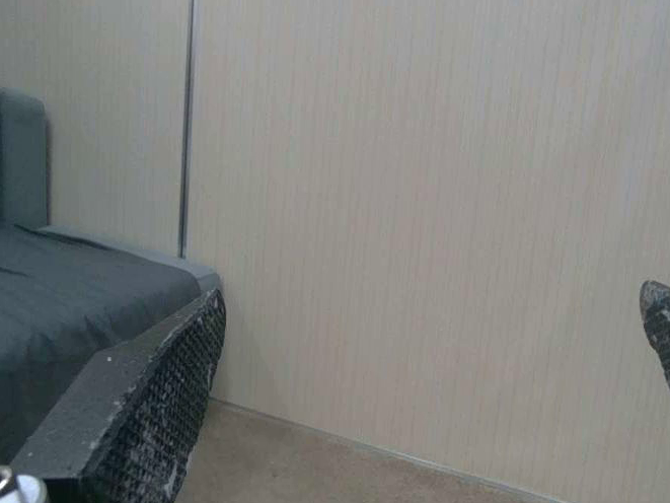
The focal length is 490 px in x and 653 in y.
How much distance separates the camera from the spot at pixel x=605, y=155?
Answer: 943 mm
How far into the scene is the spot at pixel x=238, y=178, counting from the camera?
Answer: 1282 mm
How much distance separates the camera from the spot at pixel x=402, y=377?
Answer: 1204 mm
In the actual world, the spot at pixel x=358, y=260 is how far from the spot at pixel x=402, y=377?
Answer: 245 mm
What's the straight distance from the spot at pixel x=307, y=109 over to the spot at pixel x=238, y=178?
Answer: 233 mm
What's the z-distance of the spot at pixel x=307, y=109 from the camera?
Answer: 1181 mm
